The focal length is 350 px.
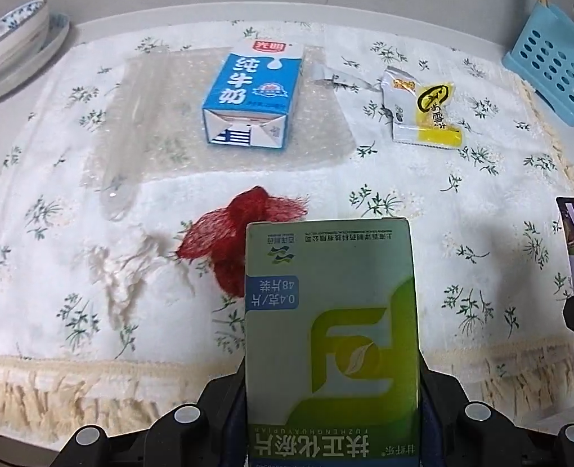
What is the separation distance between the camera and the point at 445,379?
0.269 feet

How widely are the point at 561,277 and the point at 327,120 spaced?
256 millimetres

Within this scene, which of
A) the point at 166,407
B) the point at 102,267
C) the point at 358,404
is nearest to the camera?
the point at 358,404

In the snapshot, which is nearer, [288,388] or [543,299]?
[288,388]

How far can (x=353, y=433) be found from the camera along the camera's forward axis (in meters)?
0.077

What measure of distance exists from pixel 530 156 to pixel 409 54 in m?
0.191

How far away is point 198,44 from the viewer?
35.5 centimetres

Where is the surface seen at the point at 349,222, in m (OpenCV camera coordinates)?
(0.017, -0.003, 0.096)

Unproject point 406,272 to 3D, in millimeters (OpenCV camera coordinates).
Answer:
(32, 10, 89)

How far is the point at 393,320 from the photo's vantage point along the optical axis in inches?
3.35

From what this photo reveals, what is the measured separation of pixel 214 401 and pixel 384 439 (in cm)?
4.6

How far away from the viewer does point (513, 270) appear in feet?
0.779

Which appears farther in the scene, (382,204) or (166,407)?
(382,204)

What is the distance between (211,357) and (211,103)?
0.571 ft

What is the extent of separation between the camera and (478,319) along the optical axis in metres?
0.216

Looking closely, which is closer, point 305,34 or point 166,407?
point 166,407

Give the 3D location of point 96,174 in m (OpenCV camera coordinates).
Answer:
(-0.162, -0.052, 0.261)

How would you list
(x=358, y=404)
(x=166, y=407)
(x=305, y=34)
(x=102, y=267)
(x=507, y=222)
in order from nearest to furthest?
(x=358, y=404) → (x=166, y=407) → (x=102, y=267) → (x=507, y=222) → (x=305, y=34)

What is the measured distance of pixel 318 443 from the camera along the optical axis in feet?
0.255

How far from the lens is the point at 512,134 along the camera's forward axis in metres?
0.319

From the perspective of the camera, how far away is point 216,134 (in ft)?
0.859

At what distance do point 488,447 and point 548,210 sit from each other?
309 mm

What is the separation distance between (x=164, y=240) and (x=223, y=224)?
0.157 ft
